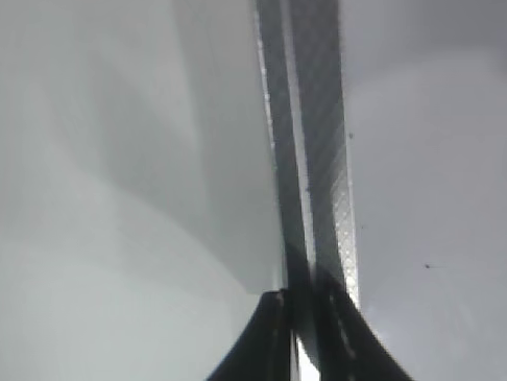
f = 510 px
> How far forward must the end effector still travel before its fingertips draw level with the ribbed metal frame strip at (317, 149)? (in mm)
Around 16 mm
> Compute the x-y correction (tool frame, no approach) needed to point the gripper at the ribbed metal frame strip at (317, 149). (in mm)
Right: 3 mm, up: 39 mm
